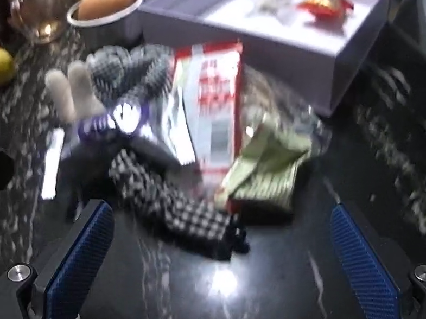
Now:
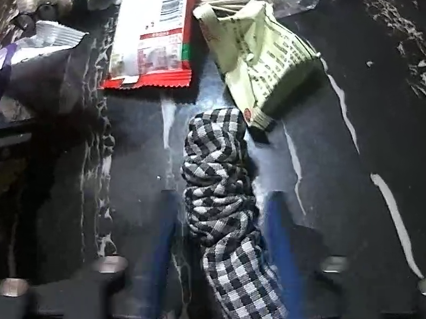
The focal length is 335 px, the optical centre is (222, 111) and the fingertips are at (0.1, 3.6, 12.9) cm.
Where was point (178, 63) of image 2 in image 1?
[228, 198]
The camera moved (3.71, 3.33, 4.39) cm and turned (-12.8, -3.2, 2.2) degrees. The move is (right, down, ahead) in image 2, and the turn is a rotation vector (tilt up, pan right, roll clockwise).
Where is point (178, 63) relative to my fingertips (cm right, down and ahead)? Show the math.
Same point in image 1: (228, 198)
Lens distortion: small
Corrected for the turn = (228, 198) rotated by (12.8, 3.2, -2.2) degrees = (248, 121)
Disparity in x = 248 - 178 = 70 px
Pixels from centre = 248 - 222 = 26 px
Depth = (focal length * move right - pixels from centre * move ahead) / disparity = (335 * 3.71 - 26 * 4.39) / 70 = (1242.85 - 114.14) / 70 = 1128.71 / 70 = 16.1 cm
Right of the camera = (x - centre x) * depth / focal length = (178 - 222) * 16.1 / 335 = -2.1 cm
Down from the camera = (y - centre y) * depth / focal length = (63 - 111) * 16.1 / 335 = -2.3 cm
From the fingertips = (right, down, depth) - fingertips = (-2.1, -2.3, 16.1) - (0.1, 3.6, 12.9) = (-2.2, -5.9, 3.2) cm
Between the fingers? no
